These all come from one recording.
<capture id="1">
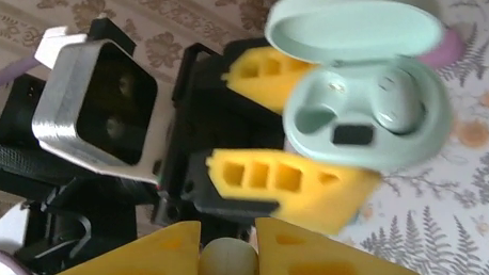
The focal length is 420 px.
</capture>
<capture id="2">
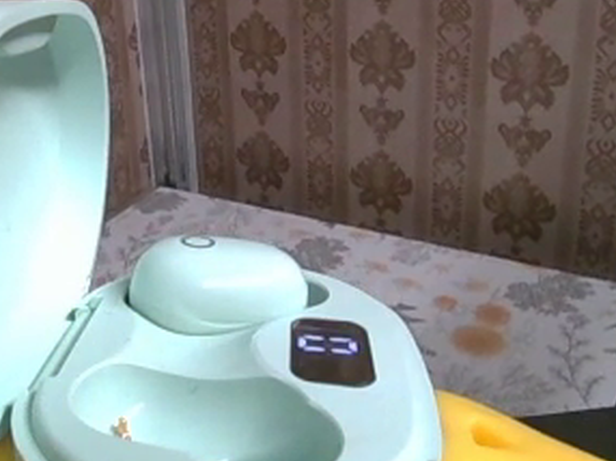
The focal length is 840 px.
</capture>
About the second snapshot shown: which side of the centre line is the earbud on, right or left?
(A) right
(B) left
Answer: B
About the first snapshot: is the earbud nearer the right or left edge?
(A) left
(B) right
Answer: B
